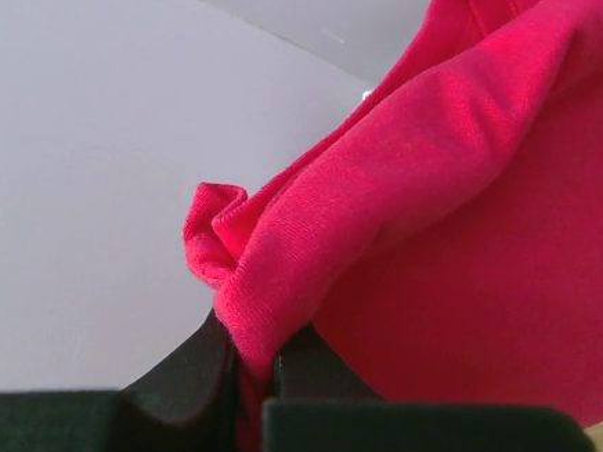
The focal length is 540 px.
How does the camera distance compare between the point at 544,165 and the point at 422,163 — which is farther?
the point at 544,165

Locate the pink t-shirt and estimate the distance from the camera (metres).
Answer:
(506, 191), 0.160 metres

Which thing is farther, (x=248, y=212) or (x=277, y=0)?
(x=277, y=0)

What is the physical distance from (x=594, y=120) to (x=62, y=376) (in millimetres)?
406

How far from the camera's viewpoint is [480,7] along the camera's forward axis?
180 mm

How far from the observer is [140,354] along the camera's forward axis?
1.510 feet

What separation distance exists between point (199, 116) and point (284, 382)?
0.460 metres

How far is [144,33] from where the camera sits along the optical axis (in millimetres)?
485

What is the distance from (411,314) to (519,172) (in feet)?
0.181

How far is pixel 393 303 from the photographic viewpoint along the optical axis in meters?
0.144

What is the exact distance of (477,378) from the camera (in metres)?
0.150

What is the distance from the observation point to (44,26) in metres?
0.433

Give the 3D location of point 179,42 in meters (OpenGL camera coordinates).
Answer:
(-0.115, 0.173, -0.505)

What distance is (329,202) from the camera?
0.111 meters

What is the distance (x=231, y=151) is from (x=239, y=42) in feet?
0.375

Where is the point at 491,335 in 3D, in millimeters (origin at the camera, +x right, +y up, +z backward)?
(53, -31, -153)

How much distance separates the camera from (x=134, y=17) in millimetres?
481

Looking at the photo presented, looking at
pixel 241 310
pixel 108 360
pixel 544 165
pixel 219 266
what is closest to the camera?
pixel 241 310
